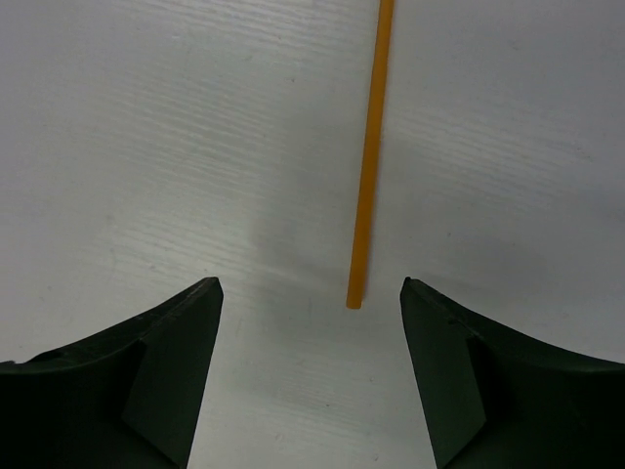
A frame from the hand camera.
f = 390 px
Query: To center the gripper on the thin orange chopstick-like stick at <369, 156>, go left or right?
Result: right
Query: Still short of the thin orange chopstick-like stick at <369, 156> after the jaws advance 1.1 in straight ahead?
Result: yes
